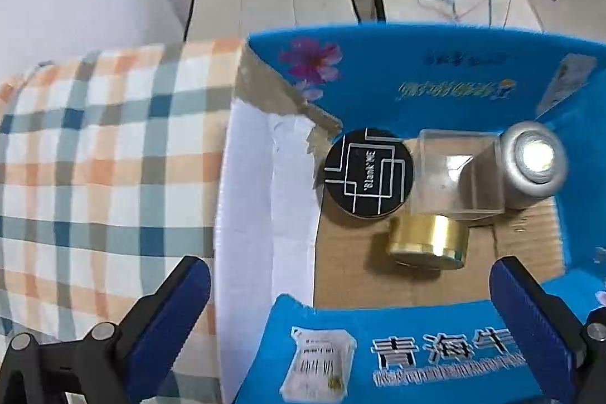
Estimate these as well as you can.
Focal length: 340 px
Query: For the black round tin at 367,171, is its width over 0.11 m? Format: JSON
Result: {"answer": false}
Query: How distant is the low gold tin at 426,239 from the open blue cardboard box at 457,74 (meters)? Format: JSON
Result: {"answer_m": 0.140}
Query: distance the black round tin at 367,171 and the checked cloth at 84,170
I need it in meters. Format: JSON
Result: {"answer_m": 0.330}
